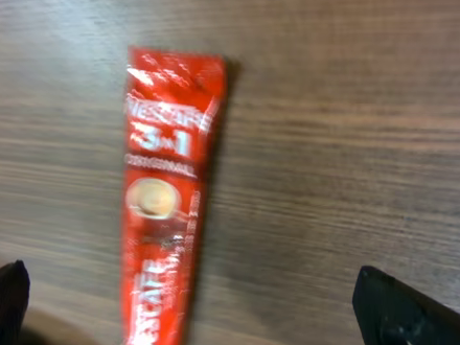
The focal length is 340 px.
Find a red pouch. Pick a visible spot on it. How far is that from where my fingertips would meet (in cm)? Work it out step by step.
Where the fingertips would meet: at (190, 281), depth ≈ 9.5 cm
Red pouch: at (177, 81), depth ≈ 11.5 cm
Forward = object depth − fingertip depth = 11.5 − 9.5 = 2.0 cm
Right of the fingertips ≈ -0.5 cm
Down from the fingertips ≈ -6.1 cm
Distance = √(forward² + right² + down²) = √(2.0² + (-0.5)² + (-6.1)²) = 6.4 cm
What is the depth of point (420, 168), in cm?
10.5
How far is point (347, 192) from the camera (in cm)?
11.4
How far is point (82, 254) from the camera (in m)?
0.16
